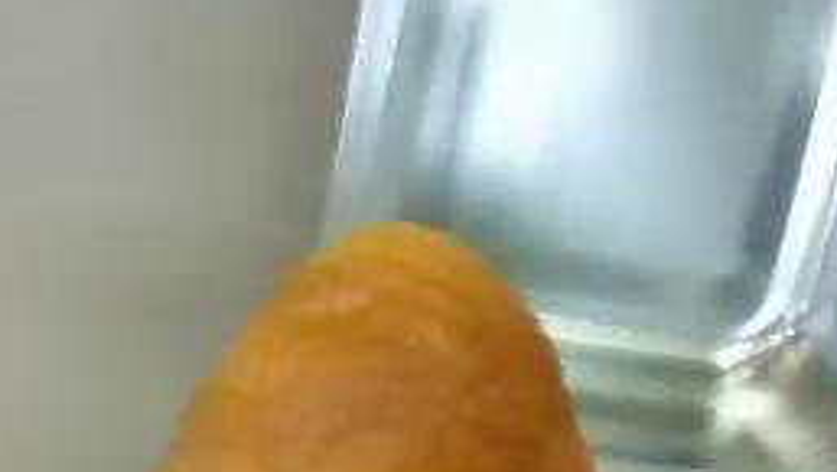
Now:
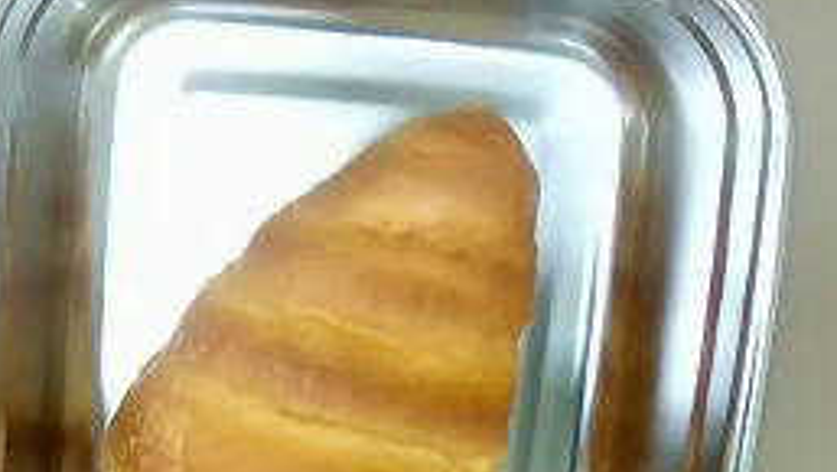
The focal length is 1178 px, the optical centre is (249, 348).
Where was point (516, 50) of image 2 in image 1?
out of view
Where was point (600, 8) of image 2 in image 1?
out of view
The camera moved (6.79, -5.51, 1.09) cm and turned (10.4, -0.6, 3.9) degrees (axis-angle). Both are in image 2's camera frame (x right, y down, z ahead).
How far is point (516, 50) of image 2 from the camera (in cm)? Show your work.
In image 1: out of view, so can't triangulate
Estimated depth ~ 21.6 cm
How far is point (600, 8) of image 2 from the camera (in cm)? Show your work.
In image 1: out of view, so can't triangulate
Estimated depth ~ 19.0 cm
